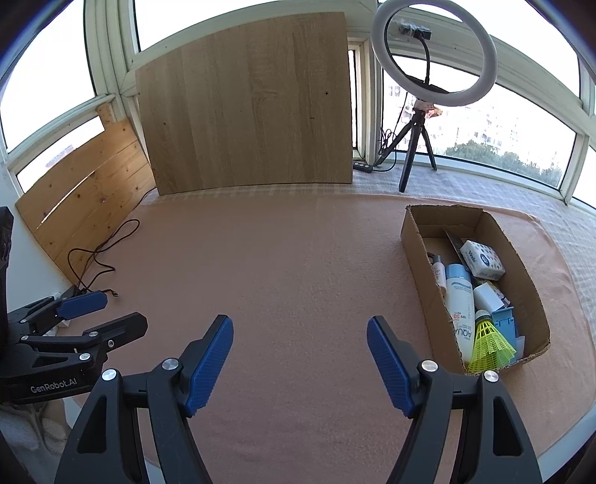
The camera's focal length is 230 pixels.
The distance from the yellow shuttlecock located at column 489, row 341 to the white spray bottle located at column 461, row 298 is 7.1 cm.
The distance from the long cardboard box located at column 416, row 250 to the pink-covered table located at column 283, row 268 is 19.4 cm.
The distance from the wooden board located at column 248, row 104 to the tripod located at column 410, row 149 is 36.9 cm.
